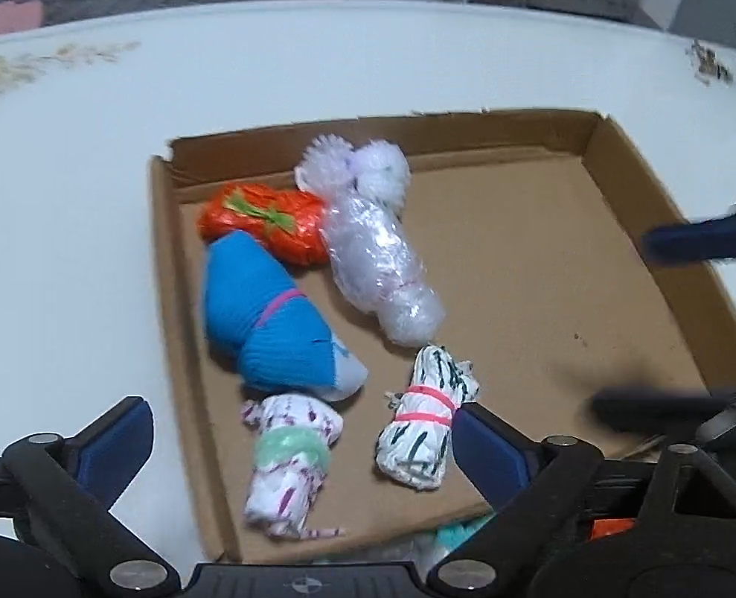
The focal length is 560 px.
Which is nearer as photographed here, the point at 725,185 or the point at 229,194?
the point at 229,194

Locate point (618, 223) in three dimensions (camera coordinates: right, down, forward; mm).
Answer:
(182, -52, 367)

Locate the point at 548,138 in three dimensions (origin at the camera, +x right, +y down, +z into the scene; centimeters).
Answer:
(13.4, -11.5, 37.6)

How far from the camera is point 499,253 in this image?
335 millimetres

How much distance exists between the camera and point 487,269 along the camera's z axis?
327 millimetres

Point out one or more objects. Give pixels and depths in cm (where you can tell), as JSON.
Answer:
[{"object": "blue sock roll", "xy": [263, 319], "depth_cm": 24.3}, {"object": "table", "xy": [10, 240], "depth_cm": 29.0}, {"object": "shallow cardboard tray", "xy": [686, 306], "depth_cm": 31.9}, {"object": "green band", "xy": [292, 448]}, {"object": "pink band", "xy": [422, 417]}]

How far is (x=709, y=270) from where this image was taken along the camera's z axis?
0.296 metres

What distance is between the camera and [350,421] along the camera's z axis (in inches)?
10.48

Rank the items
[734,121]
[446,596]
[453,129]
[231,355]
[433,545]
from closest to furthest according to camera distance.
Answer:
[446,596], [433,545], [231,355], [453,129], [734,121]

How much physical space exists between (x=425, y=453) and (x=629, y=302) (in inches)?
7.22

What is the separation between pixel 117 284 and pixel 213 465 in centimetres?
12.6

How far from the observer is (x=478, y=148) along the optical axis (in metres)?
0.367

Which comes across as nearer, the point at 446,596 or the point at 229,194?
the point at 446,596

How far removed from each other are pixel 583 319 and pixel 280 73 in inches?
11.35

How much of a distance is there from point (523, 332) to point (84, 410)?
24.1 cm

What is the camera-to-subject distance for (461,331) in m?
0.302

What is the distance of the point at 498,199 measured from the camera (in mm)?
358

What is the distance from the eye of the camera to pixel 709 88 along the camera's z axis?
51.9cm
